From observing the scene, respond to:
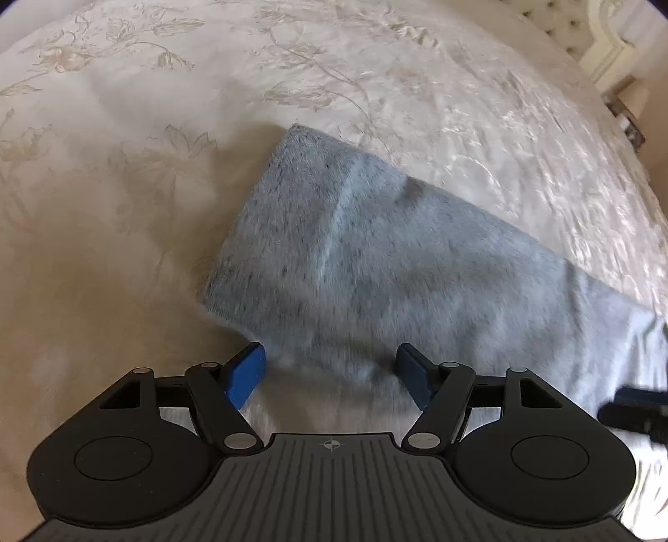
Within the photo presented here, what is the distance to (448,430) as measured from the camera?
6.5 centimetres

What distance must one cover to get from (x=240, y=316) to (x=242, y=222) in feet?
0.16

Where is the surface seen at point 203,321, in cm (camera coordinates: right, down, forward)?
(-6.1, 1.8, 13.8)

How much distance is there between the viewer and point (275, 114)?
0.20 m

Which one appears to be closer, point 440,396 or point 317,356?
point 440,396

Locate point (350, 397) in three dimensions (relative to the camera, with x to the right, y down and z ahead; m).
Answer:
(0.009, 0.055, 0.142)

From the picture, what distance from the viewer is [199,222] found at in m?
0.15

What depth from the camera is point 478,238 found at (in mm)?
204

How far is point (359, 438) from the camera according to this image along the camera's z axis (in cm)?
6.5

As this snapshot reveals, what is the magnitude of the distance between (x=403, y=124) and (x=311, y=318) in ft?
0.65

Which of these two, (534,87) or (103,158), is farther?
(534,87)

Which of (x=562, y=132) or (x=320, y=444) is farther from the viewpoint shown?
(x=562, y=132)

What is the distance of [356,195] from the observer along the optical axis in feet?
0.60

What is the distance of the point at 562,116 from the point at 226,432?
797 millimetres

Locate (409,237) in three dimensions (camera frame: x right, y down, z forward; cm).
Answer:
(4.8, -2.8, 18.5)

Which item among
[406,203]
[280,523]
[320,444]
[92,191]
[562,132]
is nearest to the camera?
[280,523]

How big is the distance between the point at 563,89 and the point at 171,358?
1.13 metres

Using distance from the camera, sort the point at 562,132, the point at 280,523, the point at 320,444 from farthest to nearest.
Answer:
the point at 562,132 → the point at 320,444 → the point at 280,523

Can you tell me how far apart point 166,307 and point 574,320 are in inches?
11.75

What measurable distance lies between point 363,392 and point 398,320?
42mm

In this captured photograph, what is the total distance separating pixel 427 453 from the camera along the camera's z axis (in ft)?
0.19

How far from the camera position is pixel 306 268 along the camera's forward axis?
0.15m

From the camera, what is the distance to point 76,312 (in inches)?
4.51
